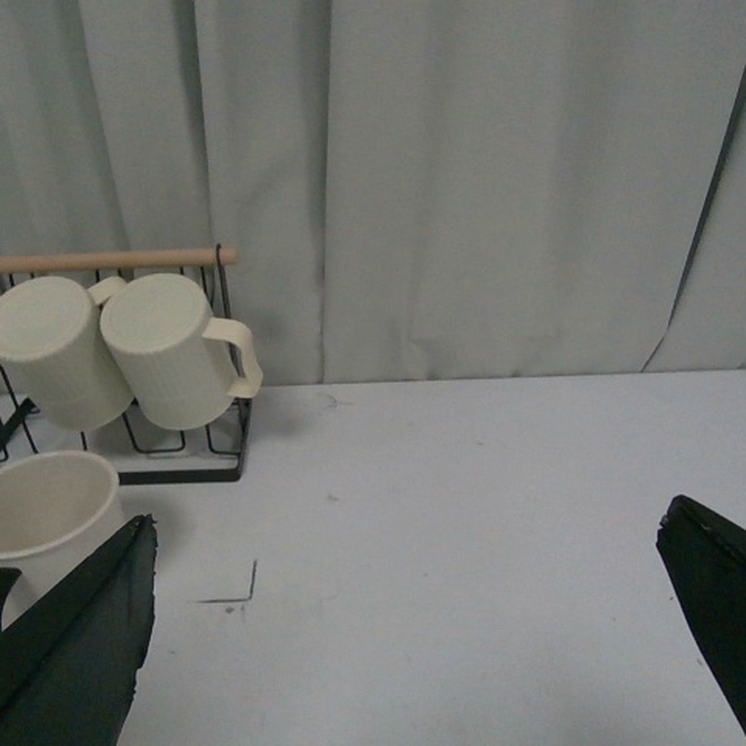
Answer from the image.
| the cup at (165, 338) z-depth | 41.4 cm. |
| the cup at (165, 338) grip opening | 8.3 cm. |
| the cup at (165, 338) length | 11.7 cm. |
